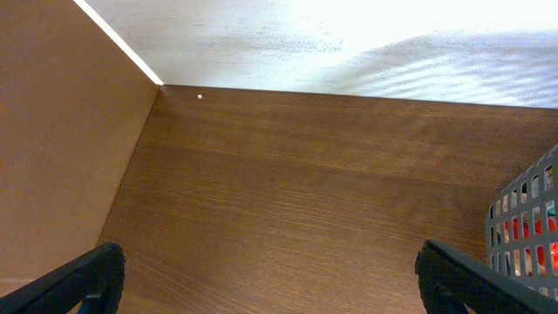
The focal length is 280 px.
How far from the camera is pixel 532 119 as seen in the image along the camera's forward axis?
45.1 cm

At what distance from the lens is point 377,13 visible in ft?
1.145

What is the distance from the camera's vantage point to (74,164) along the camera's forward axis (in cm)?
47.8

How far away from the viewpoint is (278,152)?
1.730ft

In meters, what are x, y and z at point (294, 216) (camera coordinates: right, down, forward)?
(0.026, 0.099, 0.478)

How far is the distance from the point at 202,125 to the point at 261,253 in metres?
0.287

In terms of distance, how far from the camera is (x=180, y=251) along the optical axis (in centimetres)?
49.8

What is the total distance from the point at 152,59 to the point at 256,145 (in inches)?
10.76

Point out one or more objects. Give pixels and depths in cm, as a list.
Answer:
- white backdrop (350, 44): 40.8 cm
- brown side wall (60, 131): 44.7 cm

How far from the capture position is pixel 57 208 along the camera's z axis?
1.508ft

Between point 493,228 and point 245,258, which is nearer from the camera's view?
point 493,228

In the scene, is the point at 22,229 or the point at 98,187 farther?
the point at 98,187

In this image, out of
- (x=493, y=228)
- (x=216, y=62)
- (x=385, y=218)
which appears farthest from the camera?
(x=216, y=62)

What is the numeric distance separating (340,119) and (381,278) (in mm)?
275

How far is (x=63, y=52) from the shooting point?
0.432 meters

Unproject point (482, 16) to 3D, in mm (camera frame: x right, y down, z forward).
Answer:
(235, -163, 323)

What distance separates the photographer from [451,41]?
0.366 m

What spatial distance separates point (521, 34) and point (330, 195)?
1.072ft
